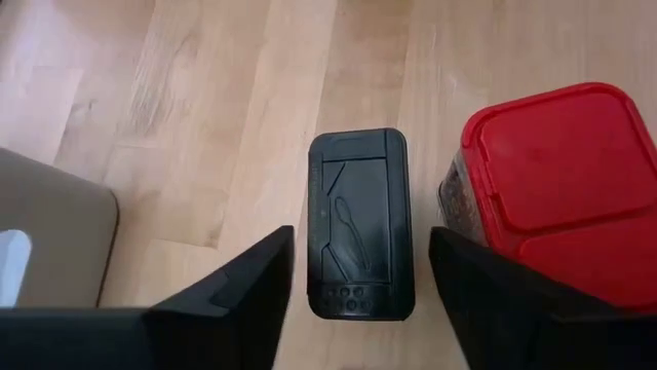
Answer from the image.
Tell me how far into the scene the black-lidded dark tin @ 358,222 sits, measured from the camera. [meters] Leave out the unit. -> 0.098
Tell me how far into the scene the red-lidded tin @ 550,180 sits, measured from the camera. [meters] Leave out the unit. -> 0.089
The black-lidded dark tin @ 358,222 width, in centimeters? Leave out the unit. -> 3.1
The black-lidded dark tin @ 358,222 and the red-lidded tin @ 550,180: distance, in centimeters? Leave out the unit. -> 5.3
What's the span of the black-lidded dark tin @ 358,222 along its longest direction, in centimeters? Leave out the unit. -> 5.6
